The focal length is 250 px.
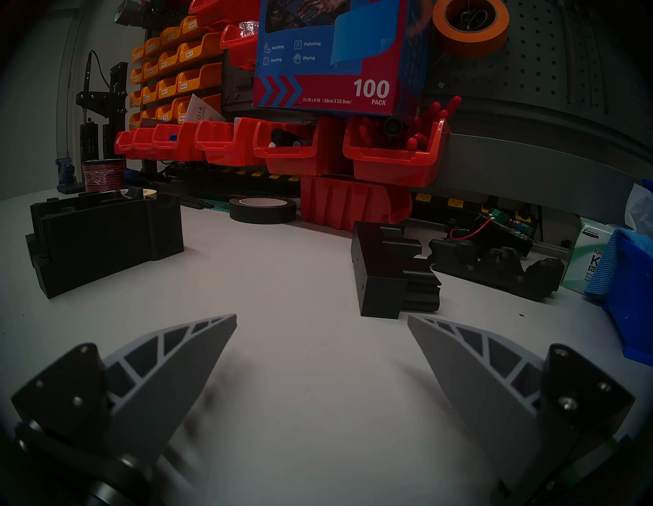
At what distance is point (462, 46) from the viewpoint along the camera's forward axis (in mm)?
288

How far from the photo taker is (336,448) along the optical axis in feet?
0.280

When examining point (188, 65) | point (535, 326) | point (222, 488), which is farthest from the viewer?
point (188, 65)

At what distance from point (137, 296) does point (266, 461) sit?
5.94 inches

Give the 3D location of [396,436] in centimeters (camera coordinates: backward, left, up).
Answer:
(-9.0, -3.0, -7.5)

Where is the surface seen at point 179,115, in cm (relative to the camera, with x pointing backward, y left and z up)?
(-55.6, 34.9, 33.2)

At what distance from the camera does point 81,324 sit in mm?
128

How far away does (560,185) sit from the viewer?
29.2 cm

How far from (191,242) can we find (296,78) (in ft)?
0.732

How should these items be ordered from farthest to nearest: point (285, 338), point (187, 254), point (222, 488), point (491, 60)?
point (491, 60), point (187, 254), point (285, 338), point (222, 488)

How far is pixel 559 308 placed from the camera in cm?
18.9

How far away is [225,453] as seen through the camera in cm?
7.9

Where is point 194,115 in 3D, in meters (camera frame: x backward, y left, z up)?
(-0.464, 0.258, 0.275)

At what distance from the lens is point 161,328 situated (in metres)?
0.139

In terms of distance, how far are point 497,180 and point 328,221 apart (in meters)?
0.259

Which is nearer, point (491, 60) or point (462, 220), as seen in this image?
point (491, 60)

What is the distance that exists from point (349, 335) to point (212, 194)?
0.494 metres

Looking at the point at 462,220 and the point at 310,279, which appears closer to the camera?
the point at 310,279

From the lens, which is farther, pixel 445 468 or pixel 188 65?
pixel 188 65

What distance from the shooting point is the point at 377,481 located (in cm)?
7.3

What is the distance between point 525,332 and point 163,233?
31.6 cm

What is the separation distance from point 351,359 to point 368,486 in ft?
0.207

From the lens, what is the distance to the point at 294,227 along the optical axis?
1.221ft
